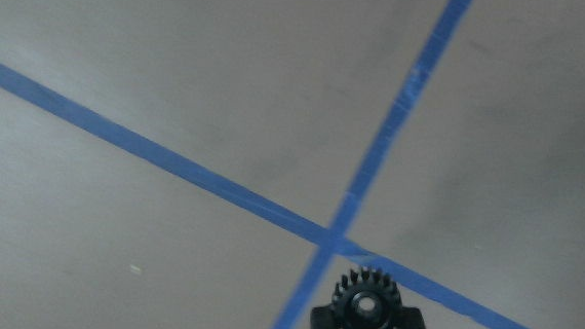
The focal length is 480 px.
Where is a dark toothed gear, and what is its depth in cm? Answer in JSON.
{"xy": [365, 304], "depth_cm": 16.4}
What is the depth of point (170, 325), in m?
0.252
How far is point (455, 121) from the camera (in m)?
0.240
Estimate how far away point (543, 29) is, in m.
0.234
